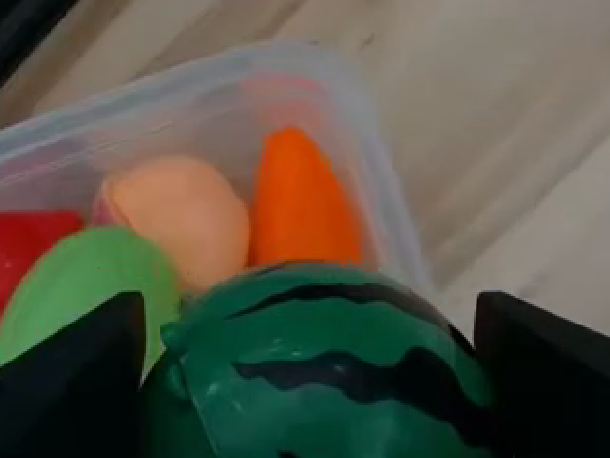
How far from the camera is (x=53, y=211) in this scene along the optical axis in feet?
0.680

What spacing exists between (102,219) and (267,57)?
8.2 cm

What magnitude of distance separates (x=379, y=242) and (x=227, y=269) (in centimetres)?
6.5

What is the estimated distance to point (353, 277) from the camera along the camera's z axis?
0.094 m

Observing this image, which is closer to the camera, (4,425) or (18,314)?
(4,425)

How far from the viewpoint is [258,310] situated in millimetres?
87

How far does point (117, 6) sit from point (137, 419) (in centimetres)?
19.7

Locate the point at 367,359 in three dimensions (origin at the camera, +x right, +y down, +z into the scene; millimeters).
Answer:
(8, 17, 82)

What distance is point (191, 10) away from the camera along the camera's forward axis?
0.241 meters

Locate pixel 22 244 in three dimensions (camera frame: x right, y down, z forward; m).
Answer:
(-0.090, 0.005, 0.193)

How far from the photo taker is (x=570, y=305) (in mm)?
238

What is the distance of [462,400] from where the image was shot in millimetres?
86

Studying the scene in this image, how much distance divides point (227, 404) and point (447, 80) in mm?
186

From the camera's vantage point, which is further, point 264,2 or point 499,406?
point 264,2

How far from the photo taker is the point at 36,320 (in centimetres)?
16.0

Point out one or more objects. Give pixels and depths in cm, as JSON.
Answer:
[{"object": "striped ball", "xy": [316, 414], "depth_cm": 7.7}]

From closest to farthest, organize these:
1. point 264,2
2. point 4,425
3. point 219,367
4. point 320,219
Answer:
point 4,425 → point 219,367 → point 320,219 → point 264,2

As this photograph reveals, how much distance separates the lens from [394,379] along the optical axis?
0.082 metres
